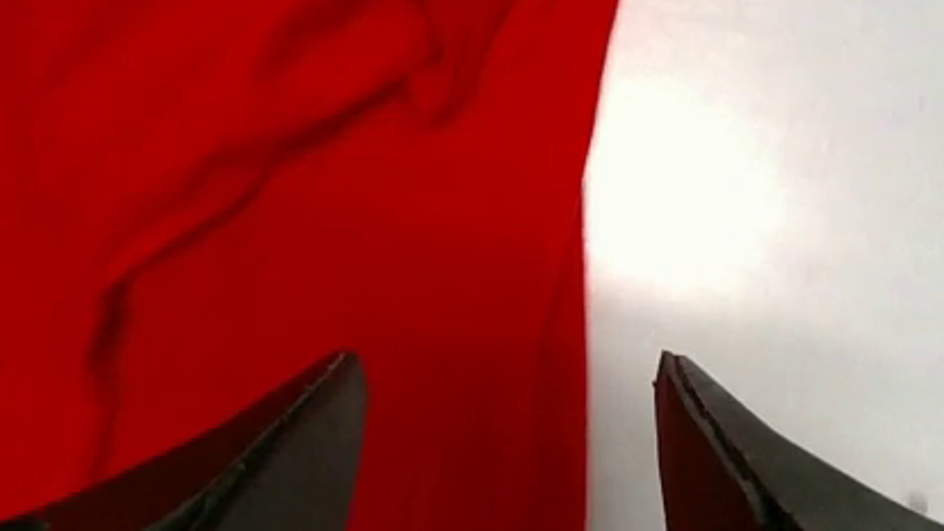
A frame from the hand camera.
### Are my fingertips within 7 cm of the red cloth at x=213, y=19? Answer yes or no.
No

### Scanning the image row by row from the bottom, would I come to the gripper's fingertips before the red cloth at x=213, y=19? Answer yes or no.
Yes

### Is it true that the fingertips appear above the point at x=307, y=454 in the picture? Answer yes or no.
Yes

